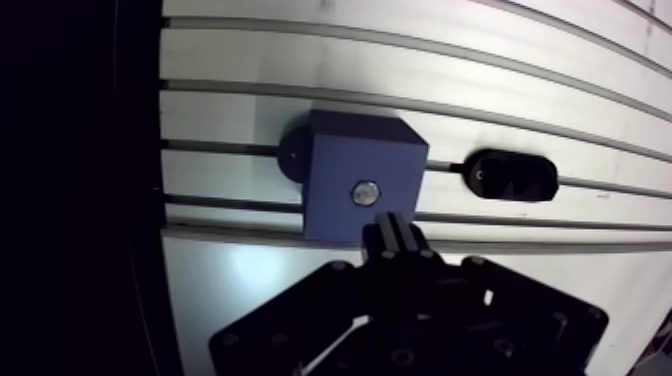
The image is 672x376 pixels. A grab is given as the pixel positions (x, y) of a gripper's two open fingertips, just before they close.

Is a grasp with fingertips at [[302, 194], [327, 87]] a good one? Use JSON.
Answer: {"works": false, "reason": "finger_hits_object"}

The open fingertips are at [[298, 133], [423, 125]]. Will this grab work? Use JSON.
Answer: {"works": true}

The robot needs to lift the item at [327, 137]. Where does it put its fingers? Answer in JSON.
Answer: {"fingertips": [[351, 111], [362, 223]]}

